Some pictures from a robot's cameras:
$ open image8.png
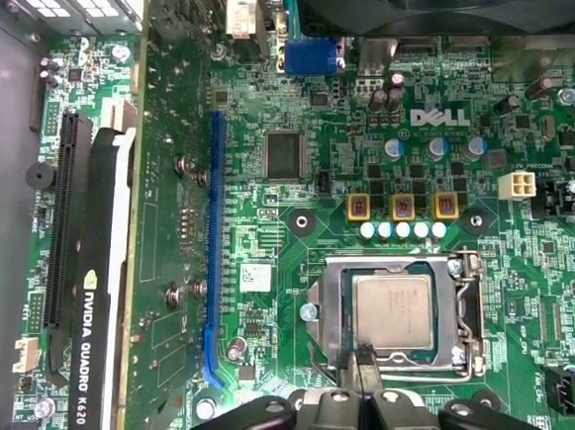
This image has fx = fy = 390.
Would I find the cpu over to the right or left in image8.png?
Right.
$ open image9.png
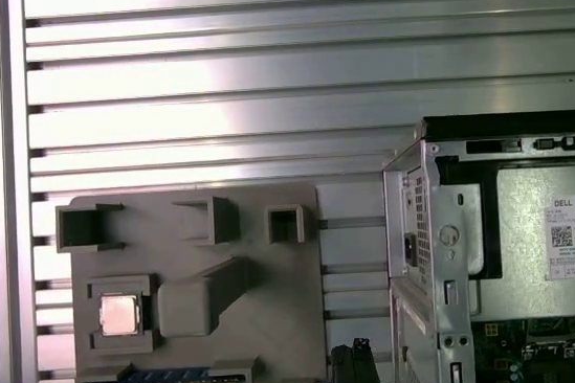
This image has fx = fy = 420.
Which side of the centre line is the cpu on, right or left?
Left.
